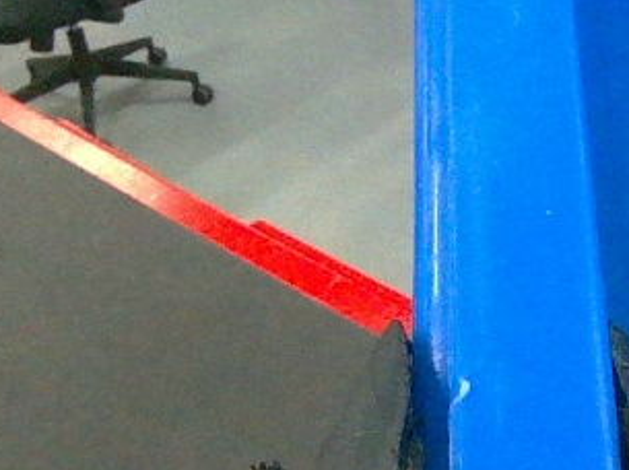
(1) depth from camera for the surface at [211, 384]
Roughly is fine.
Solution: 51 centimetres
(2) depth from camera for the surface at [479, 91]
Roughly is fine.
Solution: 9 centimetres
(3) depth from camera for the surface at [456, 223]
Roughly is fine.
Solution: 8 centimetres
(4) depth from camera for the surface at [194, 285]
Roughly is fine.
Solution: 59 centimetres
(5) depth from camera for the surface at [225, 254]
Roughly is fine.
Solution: 61 centimetres
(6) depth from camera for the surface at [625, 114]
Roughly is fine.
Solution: 26 centimetres
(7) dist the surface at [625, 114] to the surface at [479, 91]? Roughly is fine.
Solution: 19 centimetres
